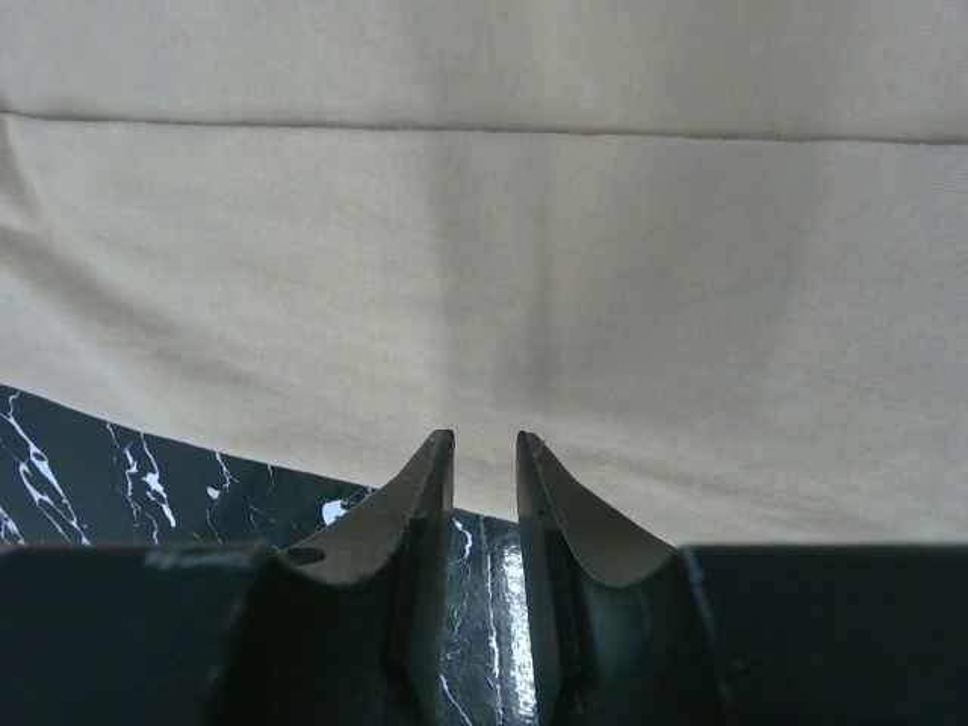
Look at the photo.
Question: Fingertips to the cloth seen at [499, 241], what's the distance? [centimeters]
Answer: 5.2 cm.

